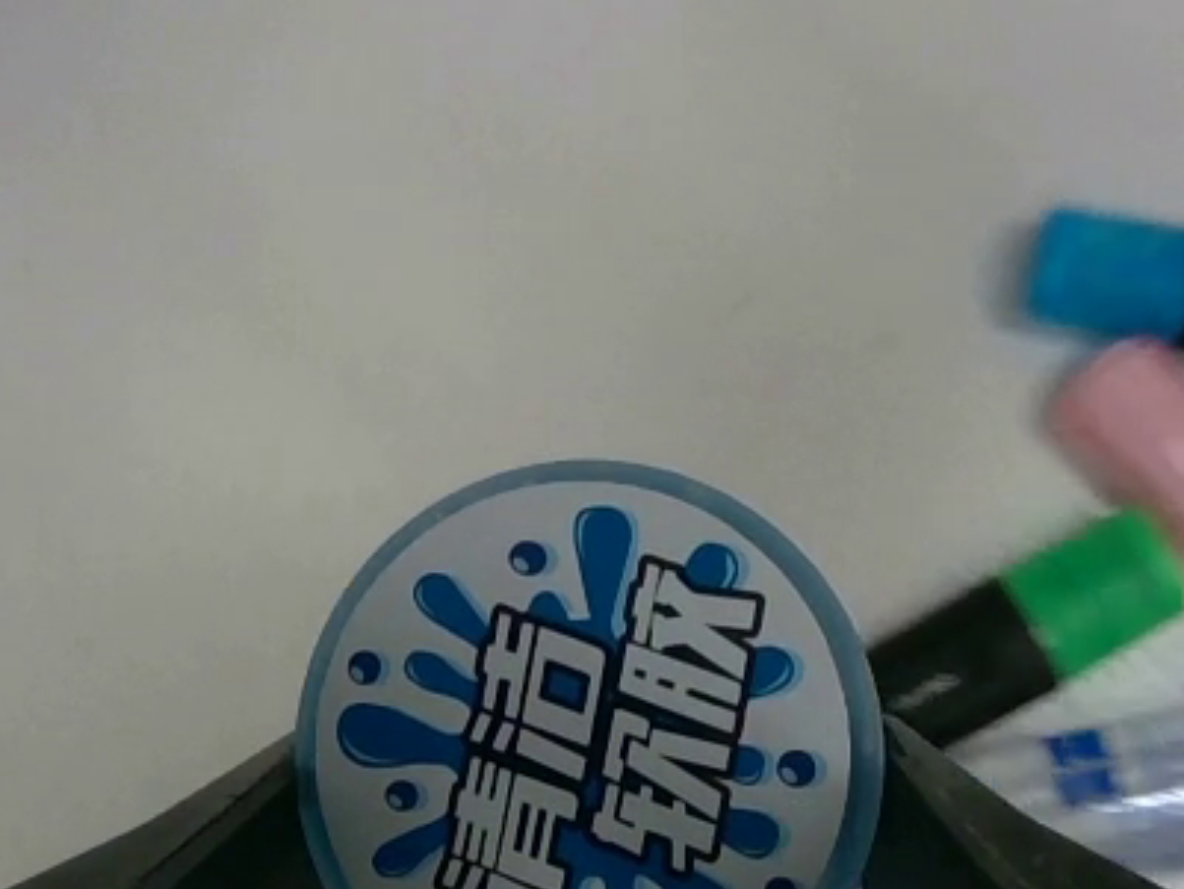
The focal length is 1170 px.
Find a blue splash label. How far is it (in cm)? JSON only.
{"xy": [589, 692], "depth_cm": 12.5}
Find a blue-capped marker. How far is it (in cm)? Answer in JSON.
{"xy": [1114, 276], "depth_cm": 24.6}
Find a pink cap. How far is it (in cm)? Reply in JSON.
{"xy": [1132, 417], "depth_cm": 24.4}
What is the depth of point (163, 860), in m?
0.097
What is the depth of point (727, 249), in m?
0.270
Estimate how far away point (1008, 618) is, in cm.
23.9
